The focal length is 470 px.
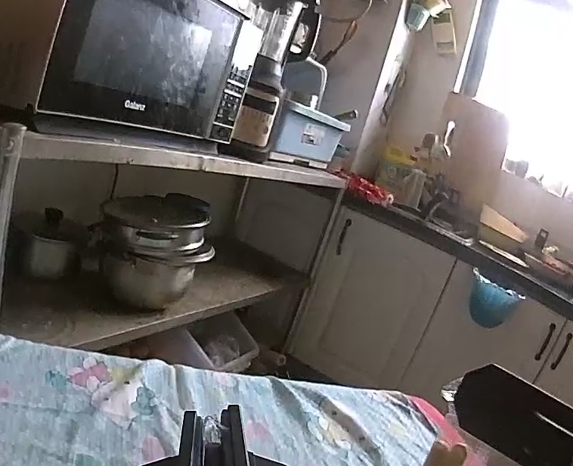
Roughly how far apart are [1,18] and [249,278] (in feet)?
3.23

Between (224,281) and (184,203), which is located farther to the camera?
(224,281)

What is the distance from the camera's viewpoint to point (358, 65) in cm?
175.9

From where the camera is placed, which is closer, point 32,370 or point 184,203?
point 32,370

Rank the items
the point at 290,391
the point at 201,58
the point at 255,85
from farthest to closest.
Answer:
the point at 255,85 → the point at 201,58 → the point at 290,391

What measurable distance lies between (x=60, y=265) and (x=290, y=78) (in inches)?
34.69

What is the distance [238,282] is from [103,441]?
94.7 centimetres

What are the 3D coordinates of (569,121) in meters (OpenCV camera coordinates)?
(1.264, -0.542, 1.759)

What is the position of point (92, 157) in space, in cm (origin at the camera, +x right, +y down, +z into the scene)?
(-26.9, -11.5, 62.0)

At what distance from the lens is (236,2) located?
51.42 inches

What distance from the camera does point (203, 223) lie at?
3.092 feet

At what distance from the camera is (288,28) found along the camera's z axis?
40.61 inches

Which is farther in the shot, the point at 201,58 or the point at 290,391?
the point at 201,58

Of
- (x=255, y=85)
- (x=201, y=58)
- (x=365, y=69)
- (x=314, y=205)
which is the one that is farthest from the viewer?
(x=365, y=69)

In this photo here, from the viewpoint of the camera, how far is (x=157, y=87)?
72.9cm

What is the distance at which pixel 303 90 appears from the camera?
1471mm

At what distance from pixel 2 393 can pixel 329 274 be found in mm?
1288

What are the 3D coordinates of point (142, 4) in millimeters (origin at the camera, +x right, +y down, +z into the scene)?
(-199, -359, 632)

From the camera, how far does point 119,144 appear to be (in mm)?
679

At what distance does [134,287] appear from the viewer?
0.89 metres

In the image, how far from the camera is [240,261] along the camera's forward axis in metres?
1.48

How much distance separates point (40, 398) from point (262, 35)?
0.82 metres

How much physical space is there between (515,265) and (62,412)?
1.38 metres
